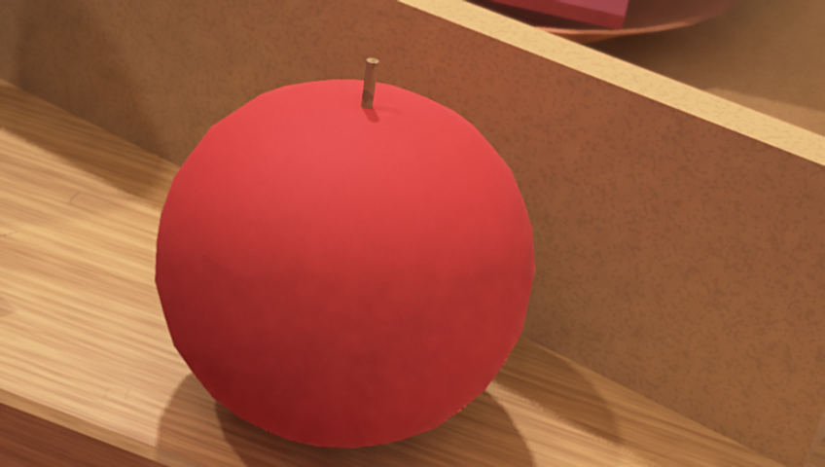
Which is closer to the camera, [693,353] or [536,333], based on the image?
[693,353]

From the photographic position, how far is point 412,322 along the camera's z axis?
253 millimetres

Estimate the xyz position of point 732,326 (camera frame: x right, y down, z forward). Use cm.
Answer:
(7.4, 2.1, 30.5)

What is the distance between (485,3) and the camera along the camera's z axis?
519mm

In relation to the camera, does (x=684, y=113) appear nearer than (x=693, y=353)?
Yes

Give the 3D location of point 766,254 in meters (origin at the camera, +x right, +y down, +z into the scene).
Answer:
(0.078, 0.005, 0.293)

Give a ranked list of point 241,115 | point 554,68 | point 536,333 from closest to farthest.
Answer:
1. point 241,115
2. point 554,68
3. point 536,333

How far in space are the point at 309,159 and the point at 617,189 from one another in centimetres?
8.5

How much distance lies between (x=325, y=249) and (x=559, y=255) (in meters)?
0.092

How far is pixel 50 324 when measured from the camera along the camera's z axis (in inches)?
12.51

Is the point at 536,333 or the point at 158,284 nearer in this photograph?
the point at 158,284

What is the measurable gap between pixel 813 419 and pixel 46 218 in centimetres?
20.4

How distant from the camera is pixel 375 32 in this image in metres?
0.331

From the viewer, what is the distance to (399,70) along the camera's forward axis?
13.05 inches

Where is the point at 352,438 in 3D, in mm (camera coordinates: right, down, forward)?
(-12, 42, 270)

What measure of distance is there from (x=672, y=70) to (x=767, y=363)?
216mm

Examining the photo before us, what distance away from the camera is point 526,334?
340 millimetres

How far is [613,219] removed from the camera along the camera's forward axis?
0.312 metres

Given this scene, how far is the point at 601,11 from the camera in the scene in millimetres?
464

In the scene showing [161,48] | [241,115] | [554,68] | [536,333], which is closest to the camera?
[241,115]

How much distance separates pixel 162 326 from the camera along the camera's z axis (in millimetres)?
323

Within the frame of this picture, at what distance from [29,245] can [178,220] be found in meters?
0.095

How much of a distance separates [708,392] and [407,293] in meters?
0.099
